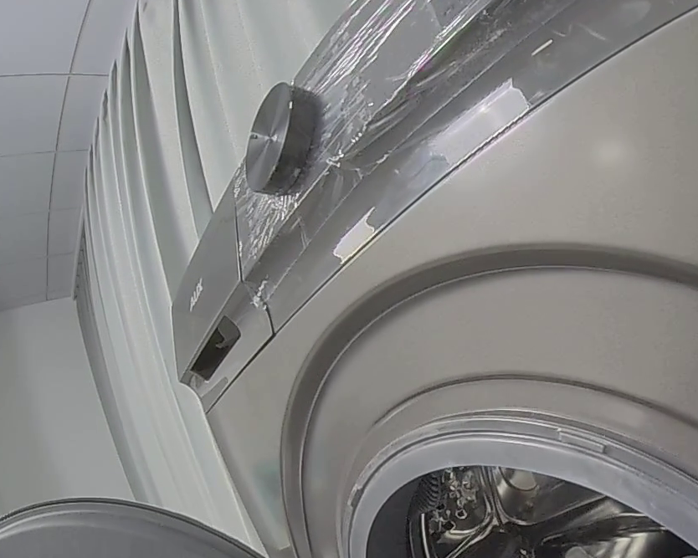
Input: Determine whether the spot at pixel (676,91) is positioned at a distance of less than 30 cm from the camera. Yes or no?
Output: Yes
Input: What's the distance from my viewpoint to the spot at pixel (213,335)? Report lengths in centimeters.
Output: 35.7
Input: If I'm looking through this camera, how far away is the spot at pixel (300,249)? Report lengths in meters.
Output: 0.254
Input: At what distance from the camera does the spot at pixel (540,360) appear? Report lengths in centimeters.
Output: 15.7
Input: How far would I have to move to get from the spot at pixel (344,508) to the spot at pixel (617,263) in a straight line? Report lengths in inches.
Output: 9.7
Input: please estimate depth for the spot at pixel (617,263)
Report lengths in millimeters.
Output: 126
